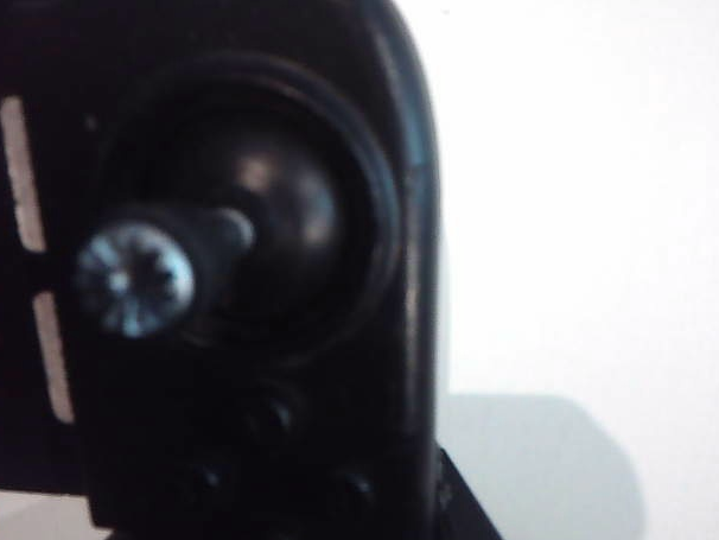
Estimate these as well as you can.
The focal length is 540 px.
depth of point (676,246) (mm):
92
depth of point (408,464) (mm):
63
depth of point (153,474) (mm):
68
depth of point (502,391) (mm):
104
